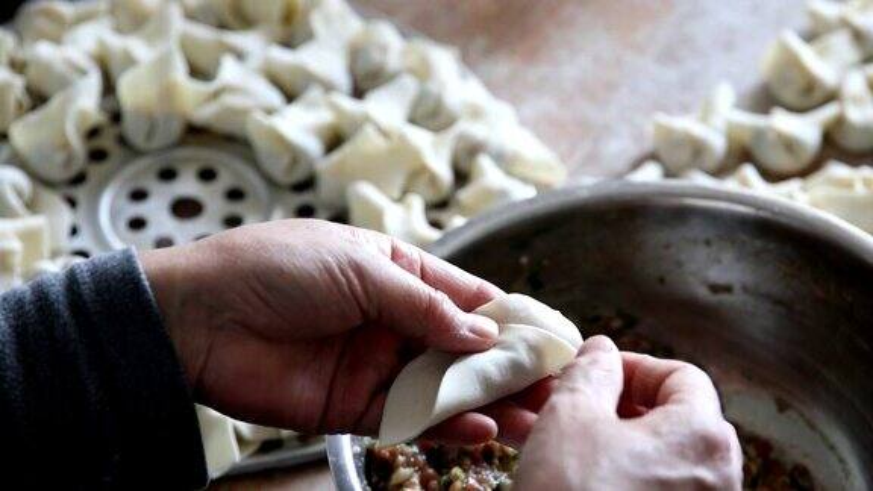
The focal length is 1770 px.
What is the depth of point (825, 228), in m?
0.808
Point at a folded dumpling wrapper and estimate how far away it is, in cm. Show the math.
Pixel: (479, 372)
Edges: (379, 429), (569, 320)
Apparent size = sqrt((569 - 379)^2 + (429 - 320)^2) = 219 px
Physical size: about 9.0 cm
Distance = focal length * physical size / apparent size = 1770 * 9.0 / 219 = 72.7 cm
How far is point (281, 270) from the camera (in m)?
0.728
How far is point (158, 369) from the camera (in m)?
0.707
